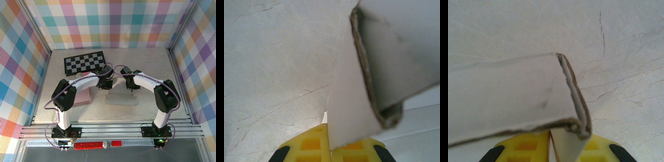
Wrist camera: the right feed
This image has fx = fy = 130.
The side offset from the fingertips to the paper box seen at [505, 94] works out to four centimetres left.
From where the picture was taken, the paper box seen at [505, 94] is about eleven centimetres away.
